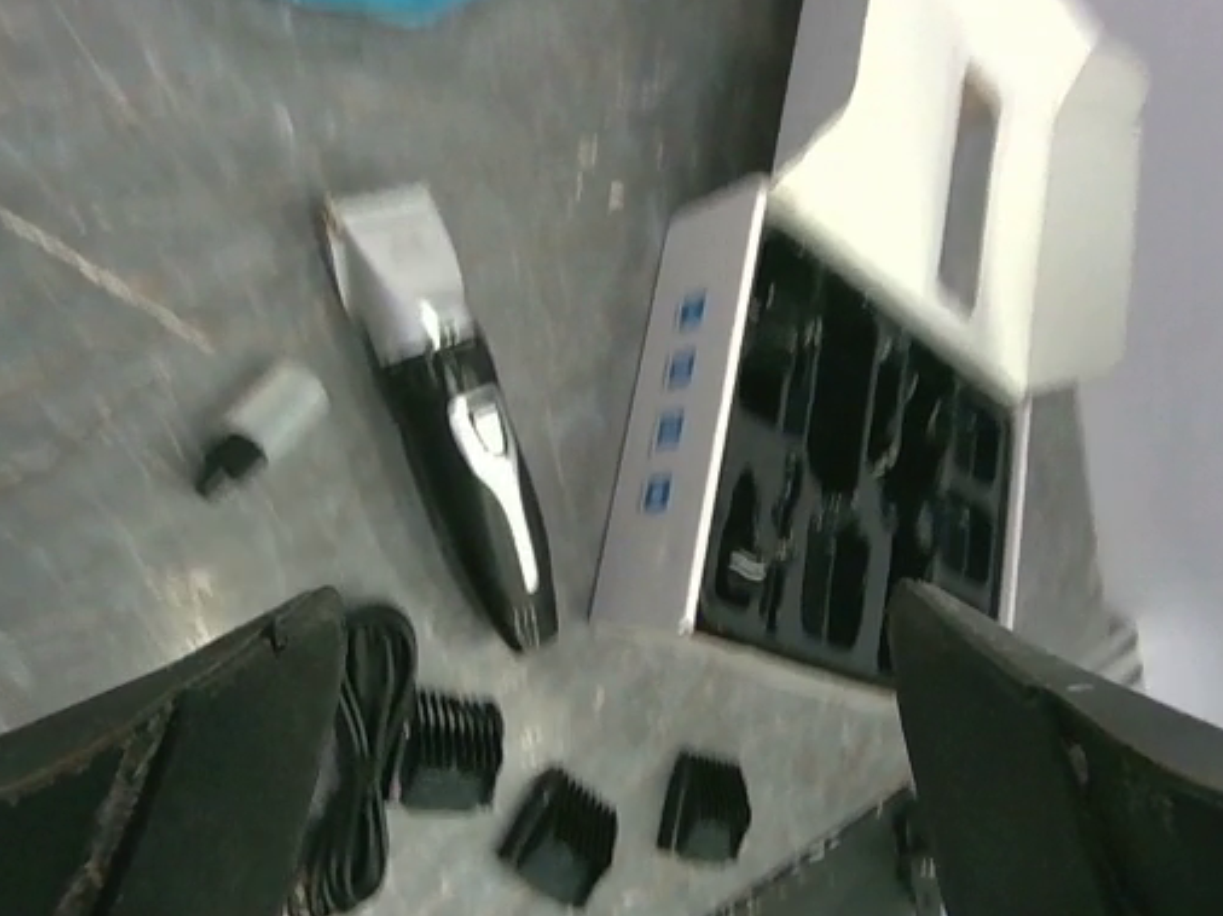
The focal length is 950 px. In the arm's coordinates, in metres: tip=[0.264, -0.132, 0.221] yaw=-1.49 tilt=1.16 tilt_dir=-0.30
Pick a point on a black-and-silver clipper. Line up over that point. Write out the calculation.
Black-and-silver clipper: pixel (387, 240)
Going straight down, the gripper lands at: (195, 610)
Error right in the image ≈ 0.049 m
Error up in the image ≈ 0.130 m
Image right, in the arm's axes = (cos(yaw), sin(yaw)) = (cos(-1.49), sin(-1.49)) = (0.081, -0.997)
Image up, in the arm's axes = (-sin(yaw), cos(yaw)) = (0.997, 0.081)
Move = error right × image right + error up × image up = 0.049 × (0.081, -0.997) + 0.130 × (0.997, 0.081) = (0.134, -0.038) m
Target = tip + move = (0.264, -0.132) + (0.134, -0.038) = (0.398, -0.170) m
Distance to move = √(0.134² + (-0.038)²) = 0.139 m
Lined up to begin with (within 0.02 m)? 0.139 ≥ 0.02, so no
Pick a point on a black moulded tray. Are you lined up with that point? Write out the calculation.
Black moulded tray: pixel (866, 455)
Going straight down, the gripper lands at: (195, 610)
Error right in the image ≈ 0.314 m
Error up in the image ≈ 0.081 m
Image right, in the arm's axes = (cos(yaw), sin(yaw)) = (cos(-1.49), sin(-1.49)) = (0.081, -0.997)
Image up, in the arm's axes = (-sin(yaw), cos(yaw)) = (0.997, 0.081)
Move = error right × image right + error up × image up = 0.314 × (0.081, -0.997) + 0.081 × (0.997, 0.081) = (0.106, -0.306) m
Target = tip + move = (0.264, -0.132) + (0.106, -0.306) = (0.370, -0.438) m
Distance to move = √(0.106² + (-0.306)²) = 0.324 m
Lined up (within 0.02 m)? 0.324 ≥ 0.02, so no
